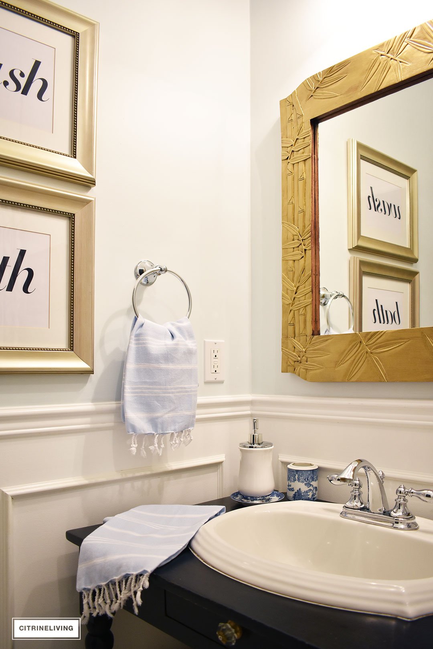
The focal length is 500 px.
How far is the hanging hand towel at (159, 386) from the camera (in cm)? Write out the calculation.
Endpoints: (165, 323), (159, 455)
Real span: about 30.4 cm
Span in pixels = sqrt((165 - 159)^2 + (455 - 323)^2) = 132 px
Depth = focal length * real span / span in pixels = 500 * 30.4 / 132 = 115.2 cm
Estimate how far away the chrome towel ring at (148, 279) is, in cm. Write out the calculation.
Endpoints: (132, 295), (191, 295)
Real span: about 14.6 cm
Span in pixels = 191 - 132 = 59 px
Depth = focal length * real span / span in pixels = 500 * 14.6 / 59 = 123.7 cm
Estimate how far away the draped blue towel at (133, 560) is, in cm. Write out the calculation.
Endpoints: (184, 504), (83, 623)
Real span: about 27.7 cm
Span in pixels = sqrt((184 - 83)^2 + (623 - 504)^2) = 156 px
Depth = focal length * real span / span in pixels = 500 * 27.7 / 156 = 88.8 cm
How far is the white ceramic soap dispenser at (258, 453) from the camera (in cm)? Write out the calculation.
Endpoints: (256, 419), (256, 497)
Real span: about 19.2 cm
Span in pixels = 497 - 419 = 78 px
Depth = focal length * real span / span in pixels = 500 * 19.2 / 78 = 123.1 cm
